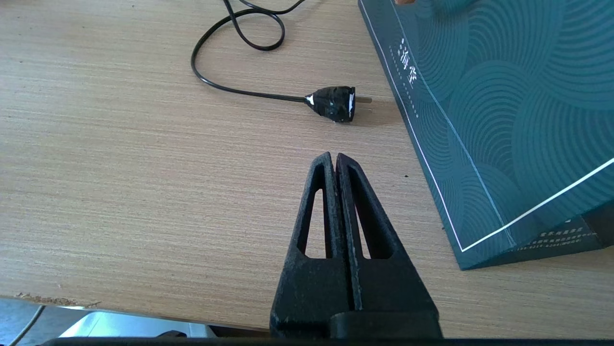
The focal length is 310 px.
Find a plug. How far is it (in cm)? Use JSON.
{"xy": [333, 100], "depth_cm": 25.7}
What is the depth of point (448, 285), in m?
0.213
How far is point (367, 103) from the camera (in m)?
0.284
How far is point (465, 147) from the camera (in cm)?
19.3
